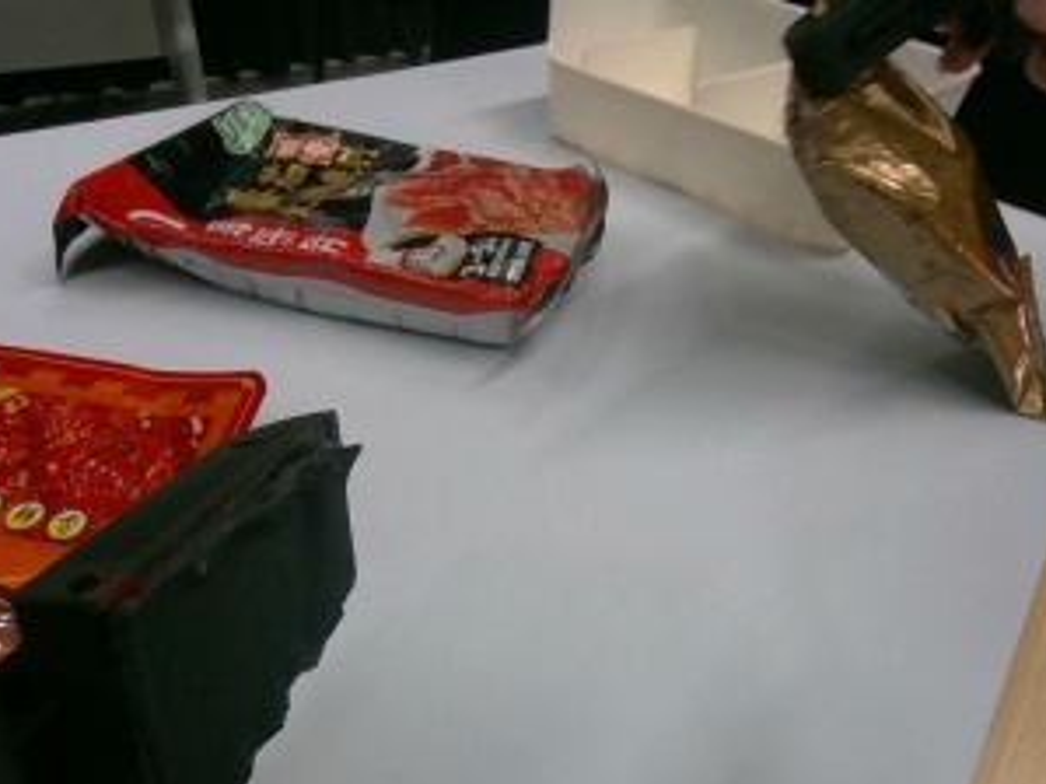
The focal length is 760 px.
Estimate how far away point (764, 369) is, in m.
0.32
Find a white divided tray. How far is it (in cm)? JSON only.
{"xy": [669, 68], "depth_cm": 51.3}
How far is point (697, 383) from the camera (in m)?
0.31
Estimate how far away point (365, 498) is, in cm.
23.1
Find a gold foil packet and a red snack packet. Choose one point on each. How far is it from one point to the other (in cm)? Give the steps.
Gold foil packet: at (883, 155), depth ≈ 27.5 cm
Red snack packet: at (355, 225), depth ≈ 31.4 cm
Offset in the image plane ≈ 20.7 cm
Depth offset = 31.4 - 27.5 = 3.9 cm
Distance = √(offset in the image plane² + depth offset²) = √(20.7² + 3.9²) = 21.1 cm
